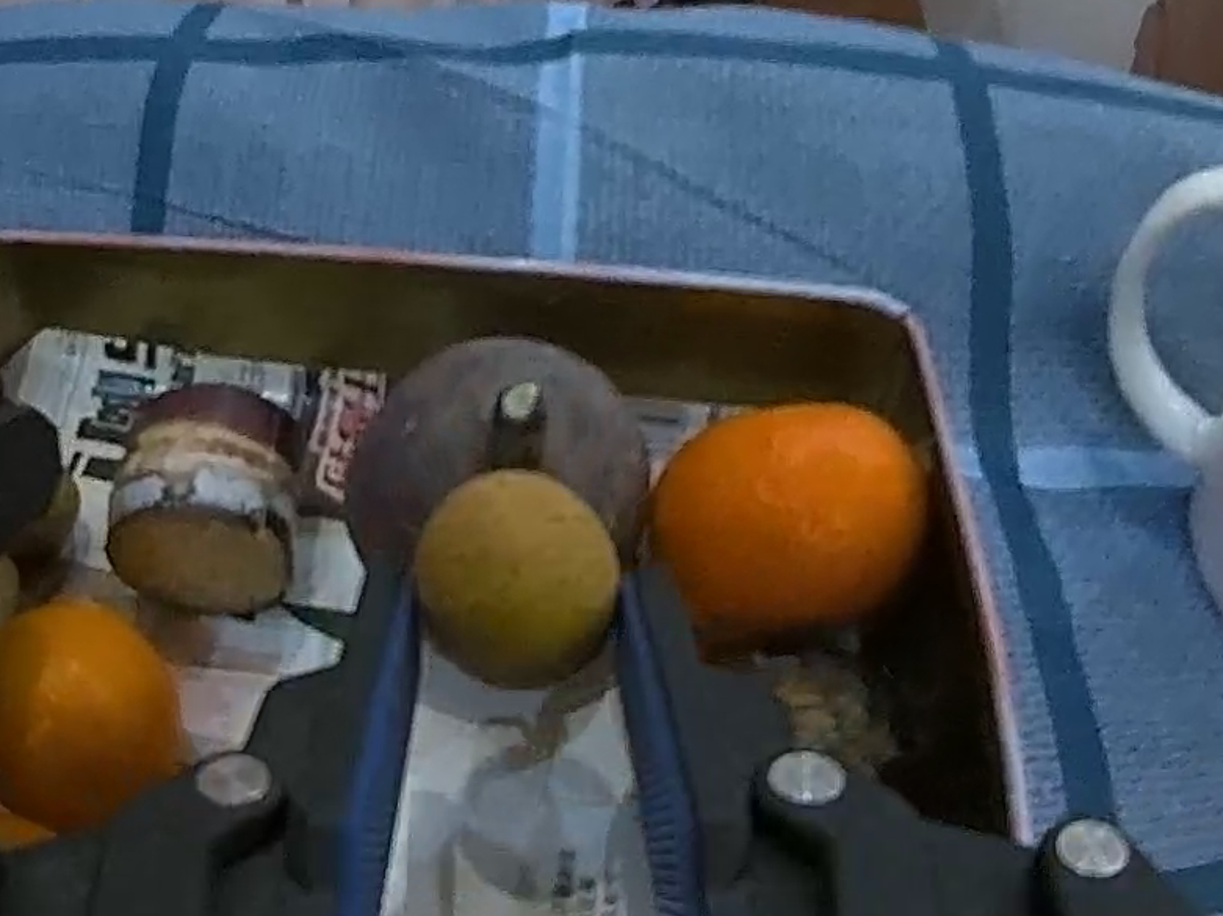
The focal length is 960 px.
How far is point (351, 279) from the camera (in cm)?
18.7
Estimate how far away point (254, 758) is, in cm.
7.9
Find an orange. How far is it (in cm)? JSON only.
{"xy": [788, 520], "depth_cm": 13.9}
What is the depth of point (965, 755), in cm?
10.8
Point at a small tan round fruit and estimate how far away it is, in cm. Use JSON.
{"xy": [519, 562], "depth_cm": 11.3}
